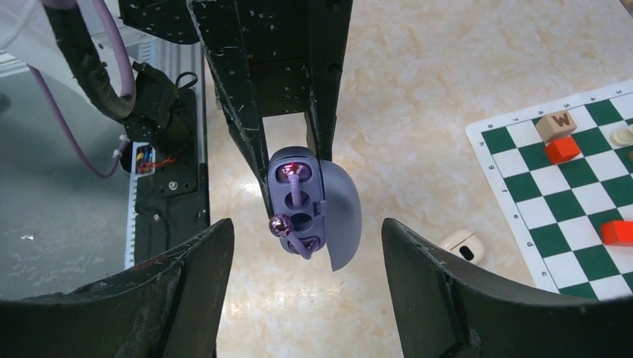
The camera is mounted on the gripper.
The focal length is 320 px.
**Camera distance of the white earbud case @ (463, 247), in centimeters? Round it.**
roughly 39 cm

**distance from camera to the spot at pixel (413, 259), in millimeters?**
roughly 104 mm

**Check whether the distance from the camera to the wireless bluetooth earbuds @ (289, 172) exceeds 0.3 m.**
no

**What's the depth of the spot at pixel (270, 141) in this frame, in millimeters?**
roughly 518 mm

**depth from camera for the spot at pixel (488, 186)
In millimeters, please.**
roughly 438 mm

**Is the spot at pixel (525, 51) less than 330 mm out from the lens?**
no

